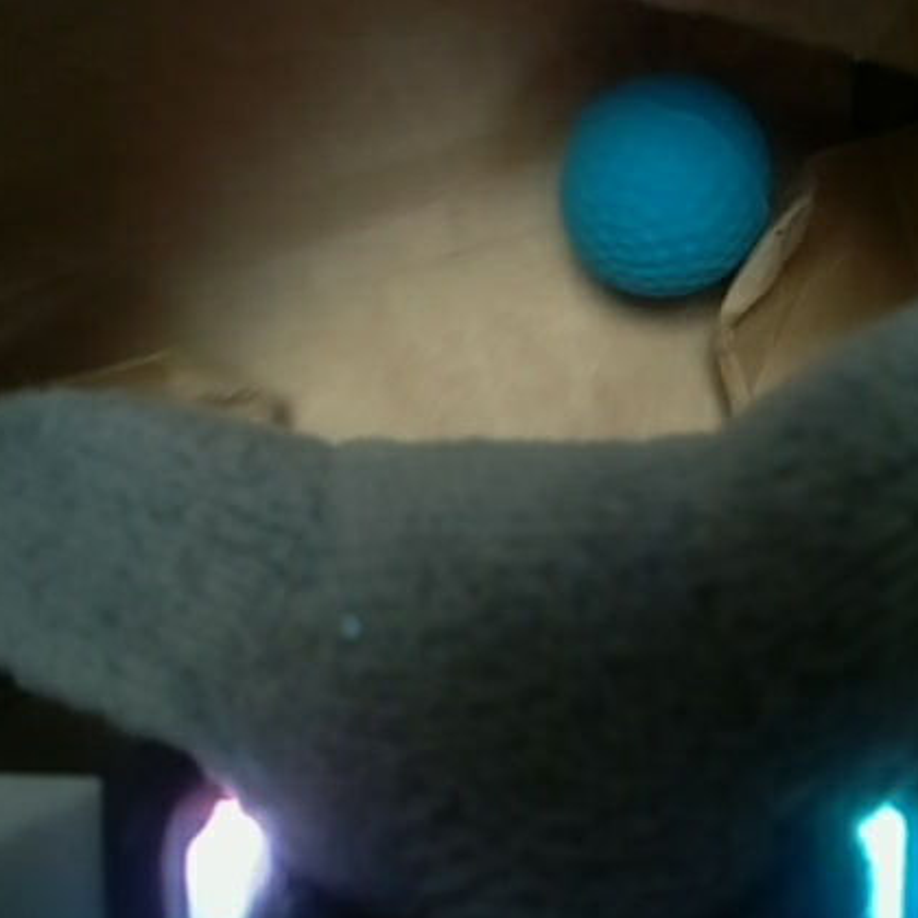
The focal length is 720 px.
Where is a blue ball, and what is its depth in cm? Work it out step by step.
Location: (665, 175)
Endpoints: (667, 75), (667, 296)
Apparent size = 296 − 75 = 221 px
Real size ≈ 4.1 cm
Distance = focal length × real size ÷ apparent size = 720 × 4.1 ÷ 221 = 13.4 cm
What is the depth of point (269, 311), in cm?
15.9
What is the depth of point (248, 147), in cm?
14.0
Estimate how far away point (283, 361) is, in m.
0.160
